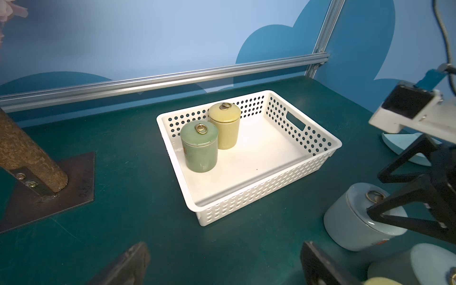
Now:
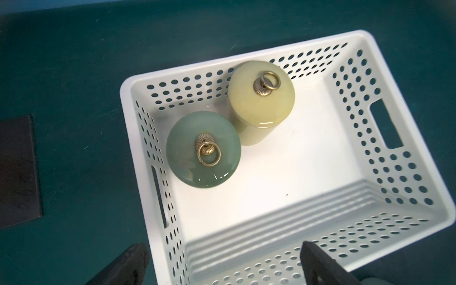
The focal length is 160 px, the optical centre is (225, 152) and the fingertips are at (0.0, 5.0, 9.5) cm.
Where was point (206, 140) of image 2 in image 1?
[199, 124]
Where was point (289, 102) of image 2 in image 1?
[238, 111]
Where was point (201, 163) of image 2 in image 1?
[199, 132]
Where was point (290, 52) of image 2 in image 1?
[235, 100]
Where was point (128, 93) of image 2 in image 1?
[160, 120]
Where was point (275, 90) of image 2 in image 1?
[229, 107]
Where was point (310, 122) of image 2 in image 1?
[261, 135]
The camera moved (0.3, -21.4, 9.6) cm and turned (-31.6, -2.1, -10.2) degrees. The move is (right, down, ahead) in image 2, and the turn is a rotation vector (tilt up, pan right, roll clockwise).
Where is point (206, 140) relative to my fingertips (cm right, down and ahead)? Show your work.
Match in image 1: (199, 124)
Lens distortion: small
Corrected for the turn = (199, 124) rotated by (31.6, 2.1, 10.2) degrees = (214, 6)
Shift in y = 6 − 140 = -134 px
Pixels from centre = 6 − 152 = -146 px
Depth = (focal length × move down − pixels from centre × move ahead) ÷ shift = (160 × (-21.4) − (-146) × 9.6) ÷ (-134) = (-3424 − (-1401.6)) ÷ (-134) = -2022.4 ÷ (-134) = 15.1 cm
Right of the camera = (x − centre x) × depth ÷ focal length = (206 − 225) × 15.1 ÷ 160 = -1.8 cm
Down from the camera = (y − centre y) × depth ÷ focal length = (140 − 152) × 15.1 ÷ 160 = -1.1 cm
Offset = (right, down, depth) − fingertips = (-1.8, -1.1, 15.1) − (0.0, 5.0, 9.5) = (-1.8, -6.1, 5.6) cm
Would the fingertips close on that exact spot? no
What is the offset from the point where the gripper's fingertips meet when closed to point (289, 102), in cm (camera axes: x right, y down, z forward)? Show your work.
Match in image 1: (238, 111)
Lens distortion: small
Corrected for the turn = (238, 111) rotated by (31.6, 2.1, 10.2) degrees = (270, -8)
Shift in y = -8 − 102 = -110 px
Pixels from centre = -8 − 152 = -160 px
Depth = (focal length × move down − pixels from centre × move ahead) ÷ shift = (160 × (-21.4) − (-160) × 9.6) ÷ (-110) = (-3424 − (-1536)) ÷ (-110) = -1888 ÷ (-110) = 17.2 cm
Right of the camera ≈ 6.8 cm
Down from the camera ≈ -5.0 cm
Offset = (right, down, depth) − fingertips = (6.8, -5.0, 17.2) − (0.0, 5.0, 9.5) = (6.8, -10.0, 7.7) cm
Would the fingertips close on that exact spot? no
